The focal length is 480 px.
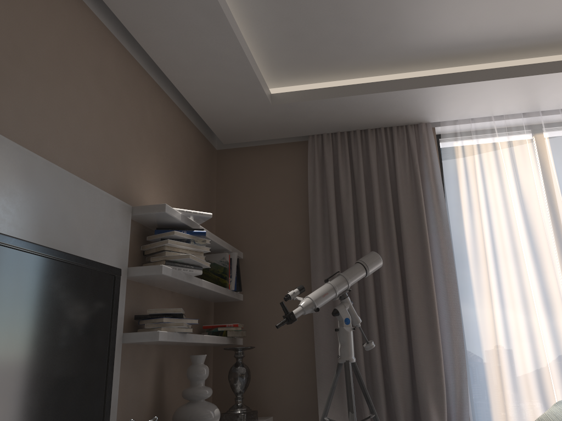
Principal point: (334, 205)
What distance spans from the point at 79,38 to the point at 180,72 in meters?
0.73

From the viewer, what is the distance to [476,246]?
3.51 meters

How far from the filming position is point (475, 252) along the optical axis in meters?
3.51

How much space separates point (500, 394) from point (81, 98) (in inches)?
120

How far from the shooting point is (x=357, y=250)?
3.63m

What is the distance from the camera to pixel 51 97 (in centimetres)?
207

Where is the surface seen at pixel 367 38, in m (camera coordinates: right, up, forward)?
(0.21, 1.06, 3.05)

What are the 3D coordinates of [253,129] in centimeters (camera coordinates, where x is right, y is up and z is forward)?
(-63, 60, 377)

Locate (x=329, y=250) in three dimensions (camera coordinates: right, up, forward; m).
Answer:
(-0.04, -0.34, 3.65)

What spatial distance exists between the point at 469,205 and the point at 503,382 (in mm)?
1258

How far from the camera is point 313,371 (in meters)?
3.48

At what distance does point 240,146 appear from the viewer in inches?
161

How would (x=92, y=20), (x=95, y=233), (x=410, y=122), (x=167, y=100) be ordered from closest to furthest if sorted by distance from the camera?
1. (x=95, y=233)
2. (x=92, y=20)
3. (x=167, y=100)
4. (x=410, y=122)

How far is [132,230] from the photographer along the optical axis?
103 inches

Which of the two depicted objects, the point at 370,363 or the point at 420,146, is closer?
the point at 370,363

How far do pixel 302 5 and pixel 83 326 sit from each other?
1.99 m

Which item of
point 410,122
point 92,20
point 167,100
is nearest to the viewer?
point 92,20

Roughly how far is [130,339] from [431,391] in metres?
1.86

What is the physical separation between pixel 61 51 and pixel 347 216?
2122 millimetres

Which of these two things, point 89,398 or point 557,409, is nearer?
point 557,409

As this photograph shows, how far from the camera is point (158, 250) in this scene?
264cm

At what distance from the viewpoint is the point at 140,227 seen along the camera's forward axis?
2.72 metres
